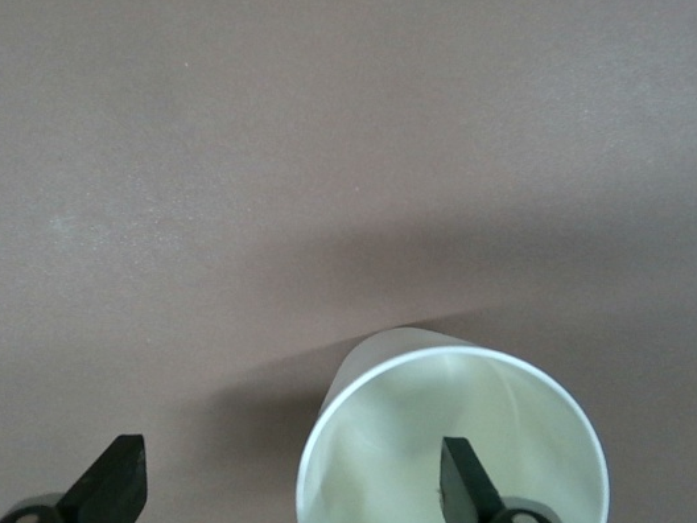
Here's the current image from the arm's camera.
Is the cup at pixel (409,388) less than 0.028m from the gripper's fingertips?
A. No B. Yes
A
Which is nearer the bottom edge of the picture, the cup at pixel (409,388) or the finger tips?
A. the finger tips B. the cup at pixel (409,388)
A
